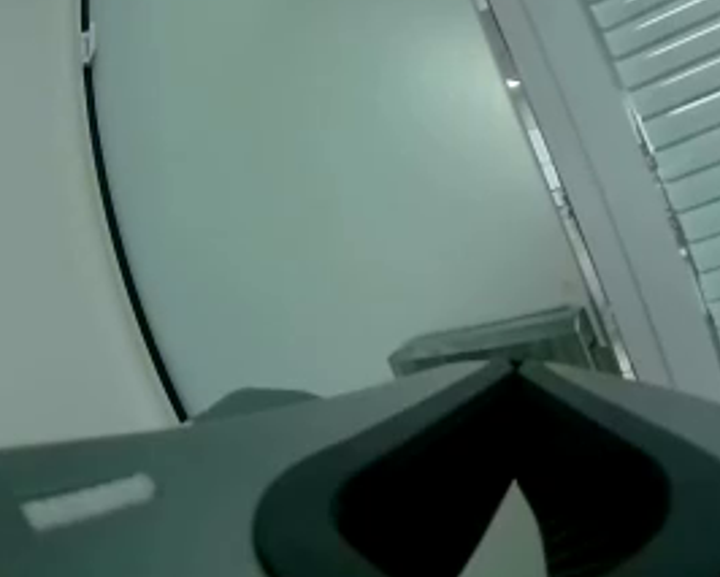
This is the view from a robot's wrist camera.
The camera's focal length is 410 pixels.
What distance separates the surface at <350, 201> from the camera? 36 cm
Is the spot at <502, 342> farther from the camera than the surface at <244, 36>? no
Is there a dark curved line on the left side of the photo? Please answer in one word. Yes
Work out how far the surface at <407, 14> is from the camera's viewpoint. 26 cm
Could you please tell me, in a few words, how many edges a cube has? Twelve edges
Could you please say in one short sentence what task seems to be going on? It isn't clear what the task is, as the gripper doesn't appear to be holding anything.
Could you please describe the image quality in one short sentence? The image is rather soft and blurry, with a dull greenish tint.
